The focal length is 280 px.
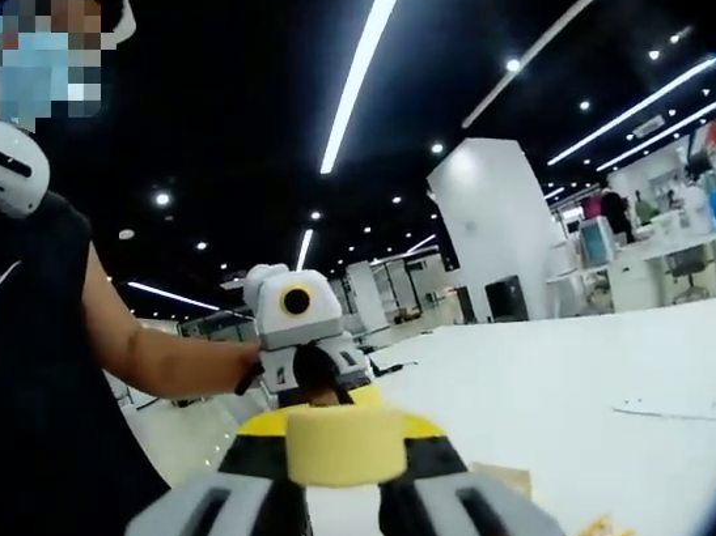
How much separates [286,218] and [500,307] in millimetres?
3125

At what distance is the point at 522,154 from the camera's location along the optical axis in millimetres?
3062

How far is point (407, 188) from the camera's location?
4062 mm

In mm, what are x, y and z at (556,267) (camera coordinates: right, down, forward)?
(1999, -51, 2243)

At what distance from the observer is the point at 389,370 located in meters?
1.24

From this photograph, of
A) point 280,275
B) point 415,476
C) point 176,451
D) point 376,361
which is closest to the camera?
point 415,476

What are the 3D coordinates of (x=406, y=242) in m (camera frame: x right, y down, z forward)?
(0.998, -0.532, 5.628)

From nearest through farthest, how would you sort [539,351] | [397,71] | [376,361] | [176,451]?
[539,351] < [376,361] < [397,71] < [176,451]

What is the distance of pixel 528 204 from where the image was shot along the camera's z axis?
111.20 inches

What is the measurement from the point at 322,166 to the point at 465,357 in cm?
230.1

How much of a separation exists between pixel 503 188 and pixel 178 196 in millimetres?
3700

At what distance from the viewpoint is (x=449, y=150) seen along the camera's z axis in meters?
3.21

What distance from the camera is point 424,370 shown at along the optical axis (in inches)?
43.03

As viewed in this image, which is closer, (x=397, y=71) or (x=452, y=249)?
(x=397, y=71)

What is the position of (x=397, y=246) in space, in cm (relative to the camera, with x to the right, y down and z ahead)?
(80.5, -44.7, 562.3)

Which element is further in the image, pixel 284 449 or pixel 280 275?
pixel 280 275

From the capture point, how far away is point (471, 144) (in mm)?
2849

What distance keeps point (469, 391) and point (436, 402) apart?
0.349 ft

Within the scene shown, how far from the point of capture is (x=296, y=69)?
166.8 centimetres

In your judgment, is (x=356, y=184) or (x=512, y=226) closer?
(x=512, y=226)

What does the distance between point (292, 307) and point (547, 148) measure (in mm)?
5233

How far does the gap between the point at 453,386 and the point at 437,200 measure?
325.3 cm

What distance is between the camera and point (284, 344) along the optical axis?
0.23 m
